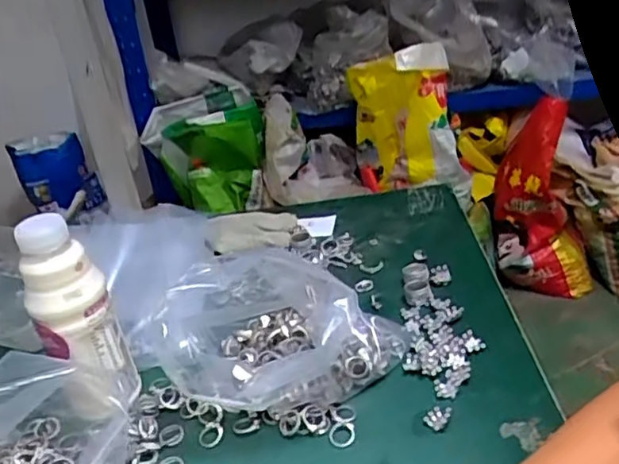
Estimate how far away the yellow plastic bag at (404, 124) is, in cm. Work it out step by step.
Opposite edges: (400, 50), (399, 188)
Actual size ≈ 37.6 cm
Size in pixels = √((400 − 399)² + (188 − 50)²) = 138 px
Focal length ≈ 620 px
Depth = focal length × actual size ÷ size in pixels = 620 × 37.6 ÷ 138 = 168.9 cm
